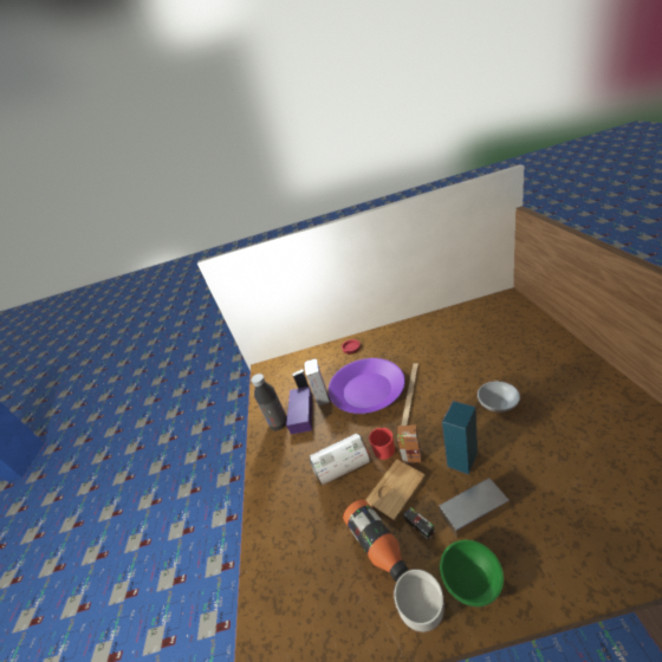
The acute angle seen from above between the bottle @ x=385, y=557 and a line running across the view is 59°.
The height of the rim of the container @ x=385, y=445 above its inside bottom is 4 cm.
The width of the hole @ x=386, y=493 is 3 cm.
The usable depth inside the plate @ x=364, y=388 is 2 cm.
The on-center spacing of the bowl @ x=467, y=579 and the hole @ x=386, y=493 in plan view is 20 cm.
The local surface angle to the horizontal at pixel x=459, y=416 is 0°.
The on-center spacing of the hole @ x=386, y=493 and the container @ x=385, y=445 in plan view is 11 cm.
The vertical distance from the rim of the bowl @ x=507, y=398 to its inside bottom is 3 cm.
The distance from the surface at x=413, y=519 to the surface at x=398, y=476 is 10 cm.
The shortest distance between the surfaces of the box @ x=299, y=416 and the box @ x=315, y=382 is 1 cm.
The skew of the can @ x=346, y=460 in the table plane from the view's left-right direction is 20°.
